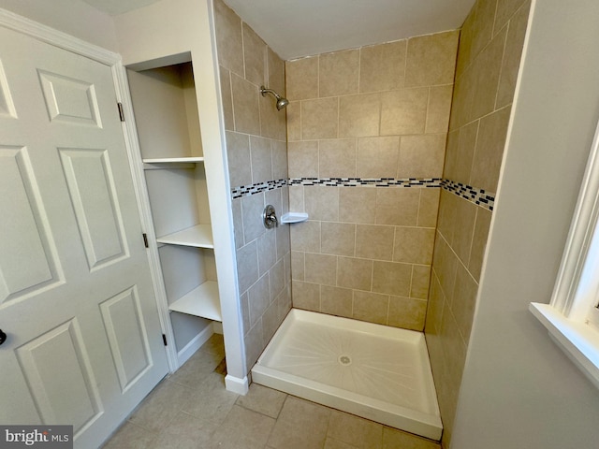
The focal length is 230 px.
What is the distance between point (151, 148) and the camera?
1.39m

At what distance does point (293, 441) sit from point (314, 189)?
5.29ft

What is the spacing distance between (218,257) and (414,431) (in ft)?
4.81

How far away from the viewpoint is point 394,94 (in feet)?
5.10

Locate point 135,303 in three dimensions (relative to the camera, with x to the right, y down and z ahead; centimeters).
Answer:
(-98, 47, 135)

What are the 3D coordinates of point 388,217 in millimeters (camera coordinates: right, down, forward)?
(688, -54, 1751)

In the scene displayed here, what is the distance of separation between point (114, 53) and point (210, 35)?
56cm

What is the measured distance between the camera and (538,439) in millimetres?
653

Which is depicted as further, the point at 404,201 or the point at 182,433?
the point at 404,201

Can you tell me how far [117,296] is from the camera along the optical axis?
4.10ft

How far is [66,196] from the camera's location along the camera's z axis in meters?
1.01

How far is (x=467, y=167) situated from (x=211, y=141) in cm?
127

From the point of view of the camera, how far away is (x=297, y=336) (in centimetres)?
195

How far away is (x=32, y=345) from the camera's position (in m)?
0.93

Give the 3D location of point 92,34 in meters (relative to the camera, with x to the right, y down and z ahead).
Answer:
(-0.98, -0.90, 1.08)

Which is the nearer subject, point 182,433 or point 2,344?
point 2,344

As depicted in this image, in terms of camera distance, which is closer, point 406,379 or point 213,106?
point 213,106

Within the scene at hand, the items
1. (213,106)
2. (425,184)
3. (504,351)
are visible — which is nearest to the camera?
(504,351)

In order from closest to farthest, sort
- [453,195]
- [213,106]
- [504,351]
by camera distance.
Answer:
[504,351] < [213,106] < [453,195]

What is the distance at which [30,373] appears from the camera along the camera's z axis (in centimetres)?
93

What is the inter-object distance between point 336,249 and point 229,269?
0.97 metres

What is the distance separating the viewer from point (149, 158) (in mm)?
1375

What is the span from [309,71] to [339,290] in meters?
1.79
